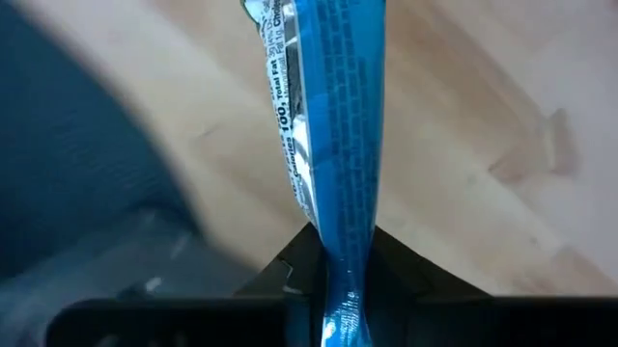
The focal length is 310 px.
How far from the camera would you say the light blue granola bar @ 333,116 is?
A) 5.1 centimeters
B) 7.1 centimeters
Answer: B
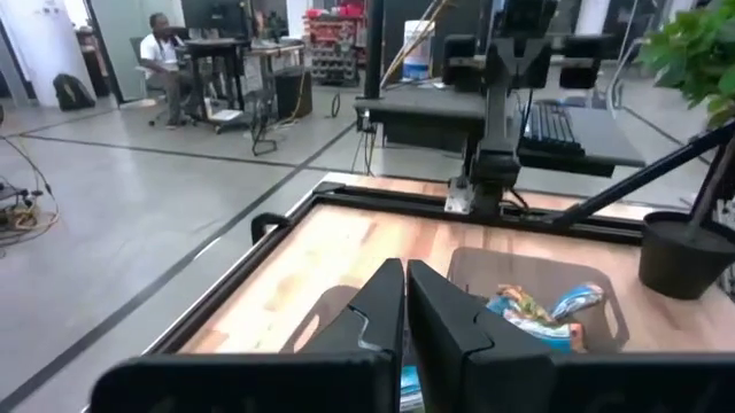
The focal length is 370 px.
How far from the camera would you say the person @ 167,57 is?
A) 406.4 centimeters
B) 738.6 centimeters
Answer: A
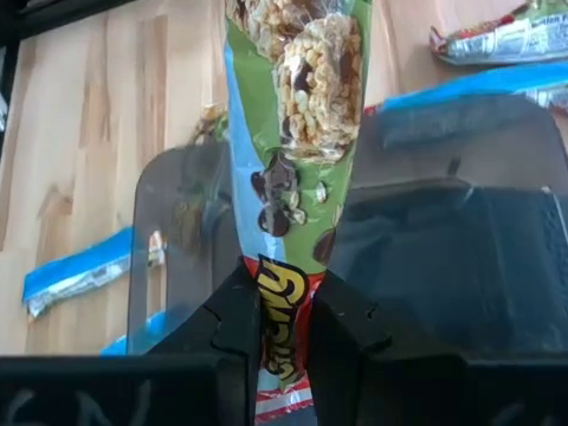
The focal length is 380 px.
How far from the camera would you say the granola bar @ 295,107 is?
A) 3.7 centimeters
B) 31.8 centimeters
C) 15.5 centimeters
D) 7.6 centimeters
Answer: D
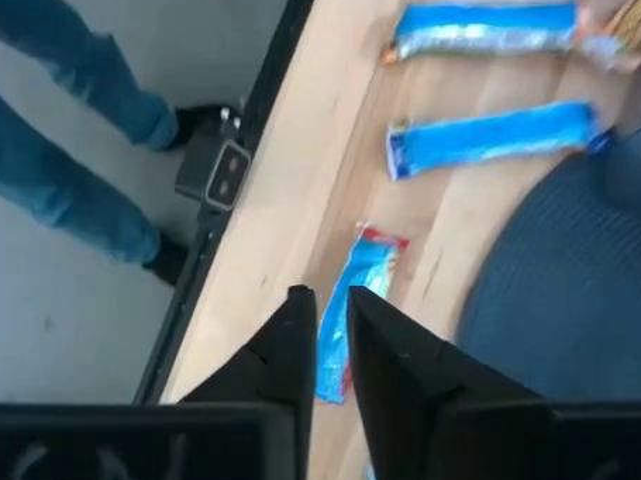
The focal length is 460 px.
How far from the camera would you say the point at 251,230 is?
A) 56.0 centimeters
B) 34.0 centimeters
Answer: B
